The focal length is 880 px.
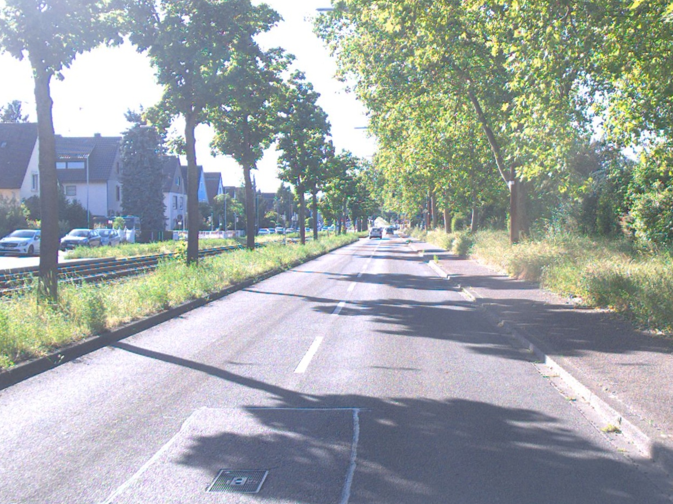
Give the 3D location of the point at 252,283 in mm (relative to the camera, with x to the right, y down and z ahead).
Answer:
(-2220, 781, 23553)

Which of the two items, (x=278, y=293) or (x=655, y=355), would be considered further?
(x=278, y=293)

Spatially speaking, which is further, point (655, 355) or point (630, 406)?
point (655, 355)

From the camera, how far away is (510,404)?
25.1 feet

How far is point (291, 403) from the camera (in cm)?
772

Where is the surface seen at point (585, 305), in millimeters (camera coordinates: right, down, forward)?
(4330, 890, 15035)

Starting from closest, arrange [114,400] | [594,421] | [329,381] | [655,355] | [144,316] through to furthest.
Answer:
[594,421] < [114,400] < [329,381] < [655,355] < [144,316]

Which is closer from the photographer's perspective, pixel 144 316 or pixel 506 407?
pixel 506 407

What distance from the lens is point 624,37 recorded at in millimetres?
18005

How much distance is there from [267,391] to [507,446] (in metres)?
2.73

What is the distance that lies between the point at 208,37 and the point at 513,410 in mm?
17622

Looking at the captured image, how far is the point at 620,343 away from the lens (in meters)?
10.5

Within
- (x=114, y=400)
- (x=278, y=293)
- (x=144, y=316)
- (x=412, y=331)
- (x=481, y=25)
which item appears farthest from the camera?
(x=278, y=293)

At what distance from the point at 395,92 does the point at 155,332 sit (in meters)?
21.2

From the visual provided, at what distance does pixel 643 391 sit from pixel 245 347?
5.26 m

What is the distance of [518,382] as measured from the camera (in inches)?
337

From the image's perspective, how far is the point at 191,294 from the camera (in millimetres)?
17623

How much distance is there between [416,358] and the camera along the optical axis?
10.1 m

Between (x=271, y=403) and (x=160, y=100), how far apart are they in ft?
51.4

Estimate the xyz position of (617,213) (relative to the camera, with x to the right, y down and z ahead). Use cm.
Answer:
(1283, -169, 3929)

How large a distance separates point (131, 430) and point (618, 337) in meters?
6.57

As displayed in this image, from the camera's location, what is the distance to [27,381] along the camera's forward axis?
905 centimetres

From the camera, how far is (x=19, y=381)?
29.5 ft
